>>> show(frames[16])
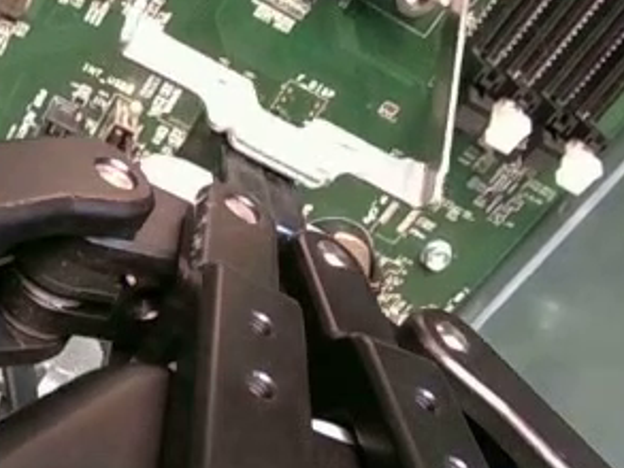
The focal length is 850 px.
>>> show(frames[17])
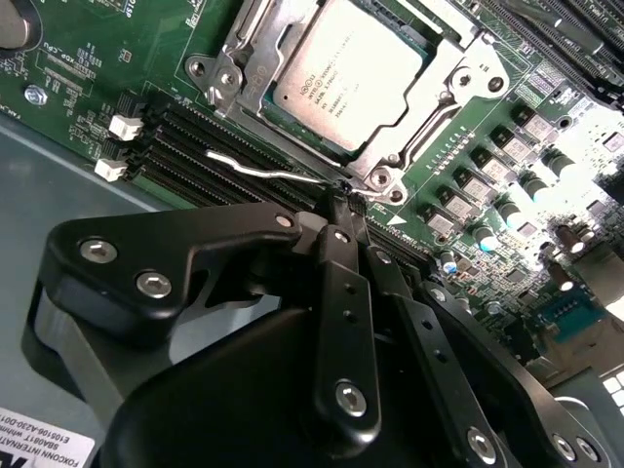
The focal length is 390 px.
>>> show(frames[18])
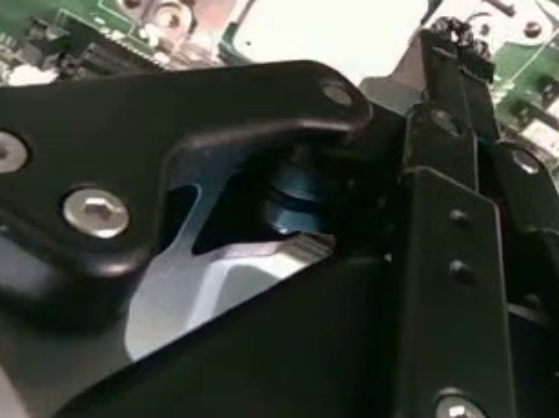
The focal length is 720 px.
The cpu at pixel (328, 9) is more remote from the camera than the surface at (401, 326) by 108 mm.
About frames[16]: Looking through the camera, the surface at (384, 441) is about 92 mm away.
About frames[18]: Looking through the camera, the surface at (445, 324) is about 74 mm away.
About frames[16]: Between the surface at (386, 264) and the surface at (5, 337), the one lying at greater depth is the surface at (386, 264).
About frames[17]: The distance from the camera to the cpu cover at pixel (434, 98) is 137 mm.
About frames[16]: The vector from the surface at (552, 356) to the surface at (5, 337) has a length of 138 mm.
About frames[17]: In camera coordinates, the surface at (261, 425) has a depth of 61 mm.
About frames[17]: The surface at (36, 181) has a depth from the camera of 164 mm.
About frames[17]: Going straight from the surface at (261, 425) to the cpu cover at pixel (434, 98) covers 121 mm.
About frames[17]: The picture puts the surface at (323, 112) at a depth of 142 mm.
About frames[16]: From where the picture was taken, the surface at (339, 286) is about 123 mm away.
